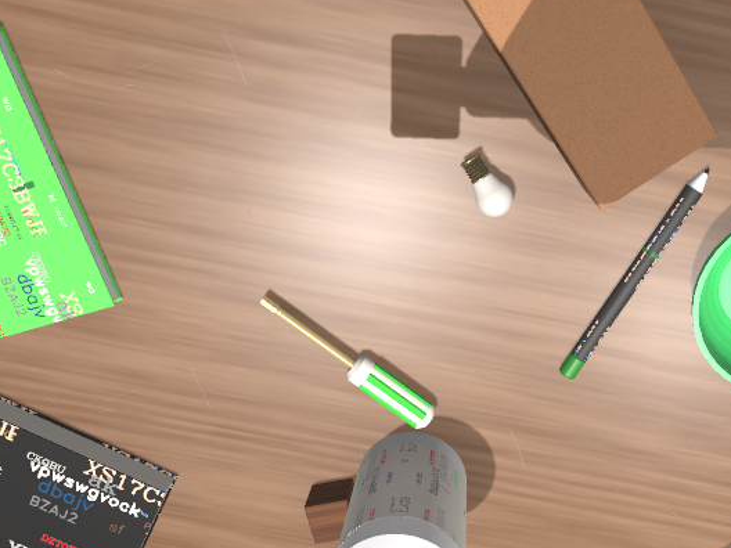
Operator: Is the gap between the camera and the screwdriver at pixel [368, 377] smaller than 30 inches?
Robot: Yes.
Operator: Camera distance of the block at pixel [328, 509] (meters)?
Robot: 0.454
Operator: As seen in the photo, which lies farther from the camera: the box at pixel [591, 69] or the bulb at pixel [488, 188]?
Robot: bulb
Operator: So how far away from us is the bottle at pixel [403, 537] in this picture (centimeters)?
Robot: 36.2
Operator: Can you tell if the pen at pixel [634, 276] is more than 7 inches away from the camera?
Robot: Yes.
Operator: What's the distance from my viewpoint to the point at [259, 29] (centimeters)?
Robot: 40.8
